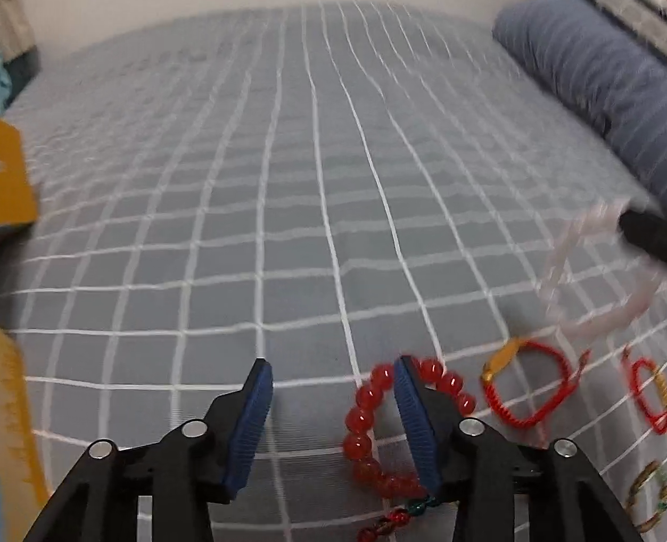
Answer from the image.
### At what distance from the camera does point (306,103) appear?
About 0.396 m

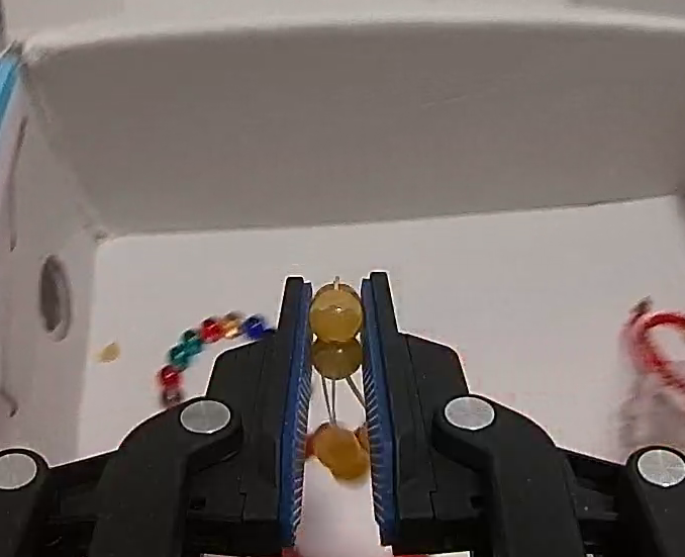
### At what distance from the camera does point (66,105) appear?
About 0.216 m

